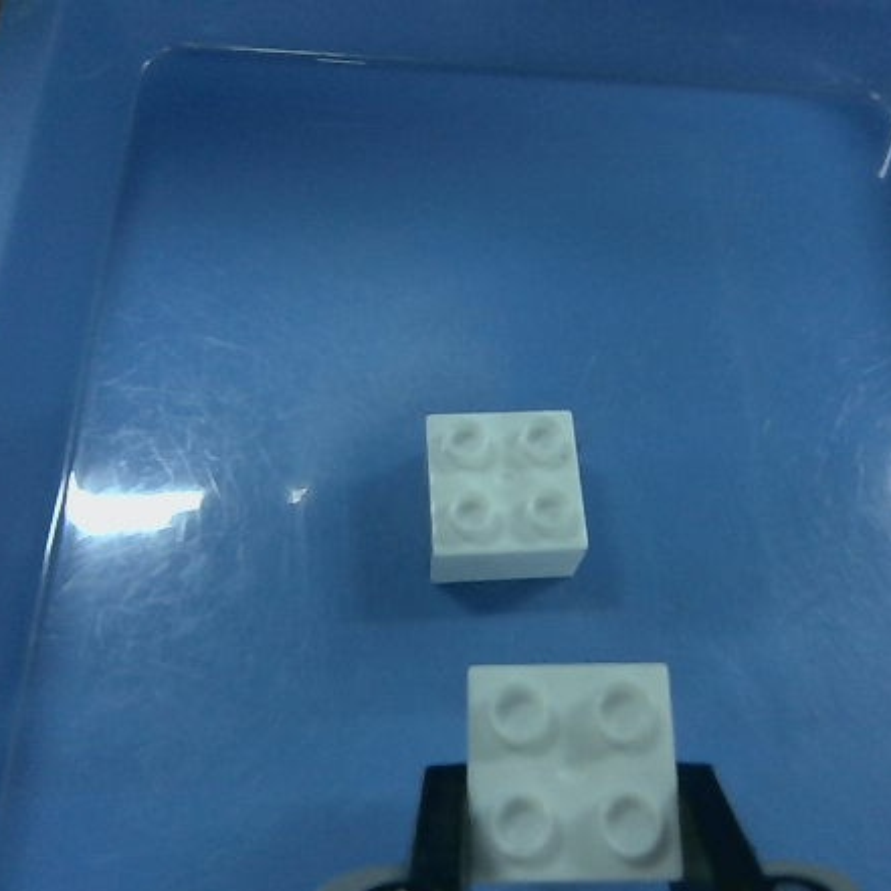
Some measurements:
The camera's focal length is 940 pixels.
Query: Moving sideways at a steady speed, the tray at [784, 241] would exit the picture quickest by heading which way, left or right?
Result: Right.
Query: After exchanging the two side halves of this picture, would the left half contain the part of the tray at [784, 241]?
Result: Yes.
